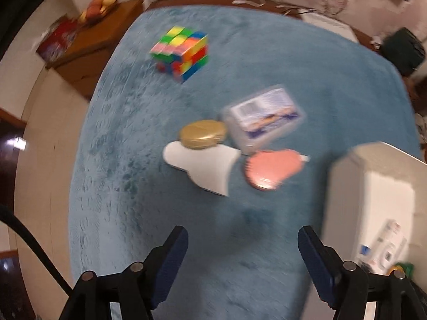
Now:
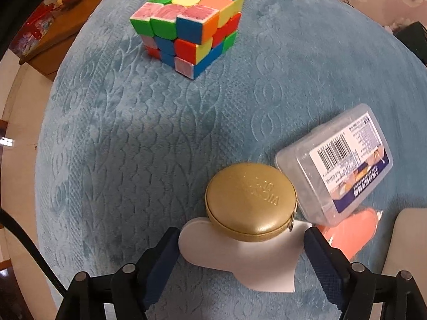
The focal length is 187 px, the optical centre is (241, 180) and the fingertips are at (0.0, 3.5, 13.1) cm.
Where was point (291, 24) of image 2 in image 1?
[246, 44]
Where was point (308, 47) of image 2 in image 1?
[254, 58]
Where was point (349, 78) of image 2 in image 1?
[284, 73]
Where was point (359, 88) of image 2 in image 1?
[290, 78]
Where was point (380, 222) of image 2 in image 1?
[310, 165]
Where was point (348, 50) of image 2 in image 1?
[288, 55]
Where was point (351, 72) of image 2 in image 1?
[288, 69]
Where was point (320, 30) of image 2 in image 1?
[267, 45]
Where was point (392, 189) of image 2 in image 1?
[324, 144]
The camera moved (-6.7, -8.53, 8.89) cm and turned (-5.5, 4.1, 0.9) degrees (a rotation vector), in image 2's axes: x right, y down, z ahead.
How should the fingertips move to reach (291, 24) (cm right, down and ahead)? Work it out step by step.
Match in image 1: (246, 44)
Lens distortion: too large to triangulate
Depth by eye ≈ 14.1 cm
Right of the camera ≈ 5.4 cm
Down from the camera ≈ -16.7 cm
Offset = (right, down, depth) - fingertips = (5.4, -16.7, 14.1) - (0.0, 3.5, 13.1) = (5.4, -20.2, 1.0) cm
Between the fingers? no
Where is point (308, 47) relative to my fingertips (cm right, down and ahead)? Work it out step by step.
Match in image 1: (254, 58)
Lens distortion: too large to triangulate
Depth by eye ≈ 14.5 cm
Right of the camera ≈ 6.8 cm
Down from the camera ≈ -13.6 cm
Offset = (right, down, depth) - fingertips = (6.8, -13.6, 14.5) - (0.0, 3.5, 13.1) = (6.8, -17.1, 1.4) cm
Between the fingers? no
